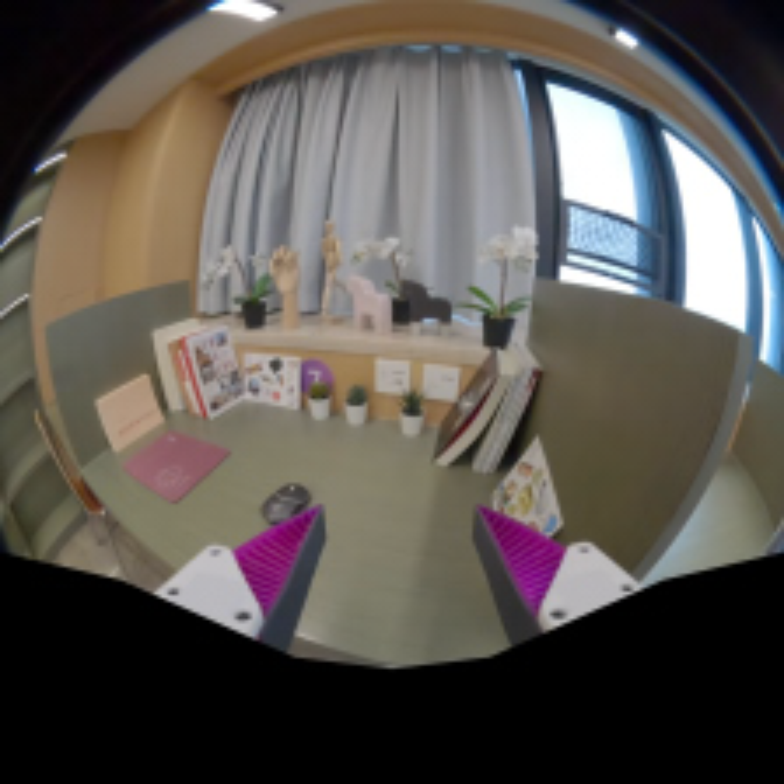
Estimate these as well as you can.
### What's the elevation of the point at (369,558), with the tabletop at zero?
0.0 centimetres.

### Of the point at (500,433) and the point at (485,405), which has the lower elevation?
The point at (500,433).

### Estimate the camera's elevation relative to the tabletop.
39.5 centimetres.

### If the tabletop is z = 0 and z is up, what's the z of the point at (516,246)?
46.2 centimetres.

